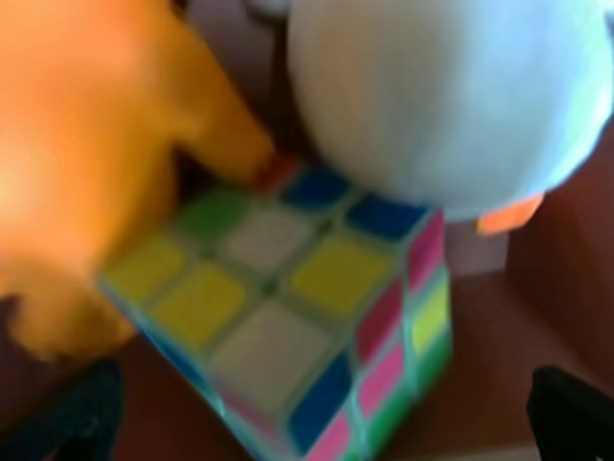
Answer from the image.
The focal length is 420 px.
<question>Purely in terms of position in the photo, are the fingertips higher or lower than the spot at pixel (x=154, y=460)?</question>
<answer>In the photo, the fingertips appear higher than the spot at pixel (x=154, y=460).</answer>
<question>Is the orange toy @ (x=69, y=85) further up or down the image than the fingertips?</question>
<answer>In the image, the orange toy @ (x=69, y=85) appears further up.</answer>
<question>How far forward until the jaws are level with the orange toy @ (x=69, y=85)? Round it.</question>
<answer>It's 1 centimetre.</answer>
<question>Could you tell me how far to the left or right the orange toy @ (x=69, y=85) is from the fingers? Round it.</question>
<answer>Roughly 5 centimetres left.</answer>
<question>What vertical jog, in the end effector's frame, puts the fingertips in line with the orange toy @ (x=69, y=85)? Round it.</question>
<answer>That's 6 centimetres up, gripper frame.</answer>
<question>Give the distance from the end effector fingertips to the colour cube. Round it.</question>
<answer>3 centimetres, roughly.</answer>
